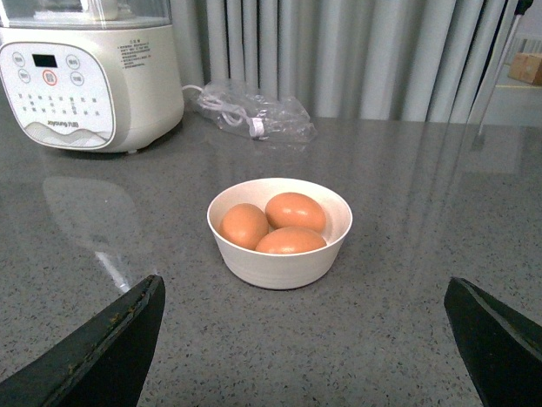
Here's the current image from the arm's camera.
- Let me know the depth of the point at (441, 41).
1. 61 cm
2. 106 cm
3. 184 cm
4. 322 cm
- 1. 61 cm
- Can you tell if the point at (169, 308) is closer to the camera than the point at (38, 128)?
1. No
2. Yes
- 2. Yes
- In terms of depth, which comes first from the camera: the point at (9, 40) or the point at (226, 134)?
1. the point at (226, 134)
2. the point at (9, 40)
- 2. the point at (9, 40)
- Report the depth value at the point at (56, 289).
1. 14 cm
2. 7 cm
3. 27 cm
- 3. 27 cm
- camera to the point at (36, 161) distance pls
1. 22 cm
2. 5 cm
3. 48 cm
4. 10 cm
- 3. 48 cm
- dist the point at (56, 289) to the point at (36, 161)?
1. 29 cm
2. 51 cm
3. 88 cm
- 1. 29 cm
